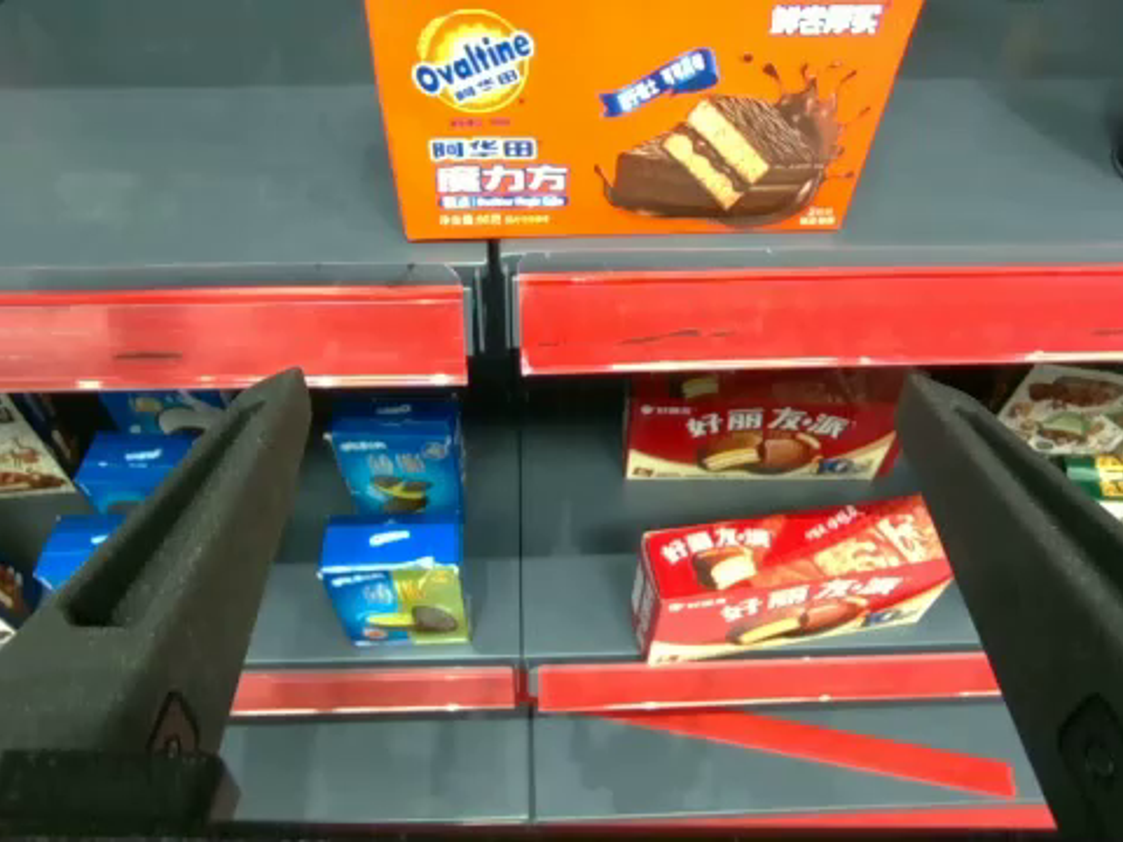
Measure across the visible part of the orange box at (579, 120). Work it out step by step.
Actual span ≈ 17.9 cm
Edges: (384, 120), (878, 120)
Apparent span = 878 - 384 = 494 px
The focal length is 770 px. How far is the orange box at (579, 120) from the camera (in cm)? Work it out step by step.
Distance = focal length · actual span / apparent span = 770 · 17.9 / 494 = 27.9 cm
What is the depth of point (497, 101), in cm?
27.1
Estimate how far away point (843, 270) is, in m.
0.309
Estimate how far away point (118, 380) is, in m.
0.317
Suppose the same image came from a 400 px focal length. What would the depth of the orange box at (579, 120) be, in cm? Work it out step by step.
Distance = focal length · actual span / apparent span = 400 · 17.9 / 494 = 14.5 cm
